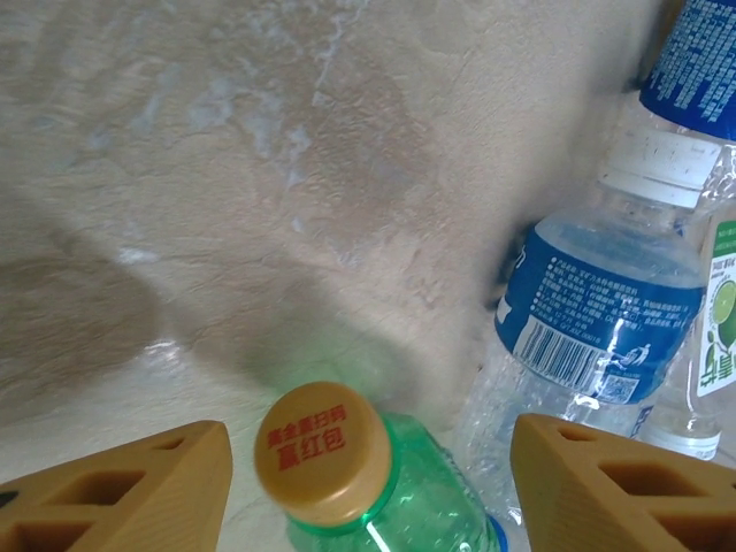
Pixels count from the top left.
Relative to the gripper, how far over to the left or right is the green bottle at <397, 511>? Tell me briefly.
Around 0.8 centimetres right.

How much should the hand move up or down, in its own frame, to line up with the green bottle at <397, 511>? Tell me briefly.
The green bottle at <397, 511> is 4.1 centimetres down.

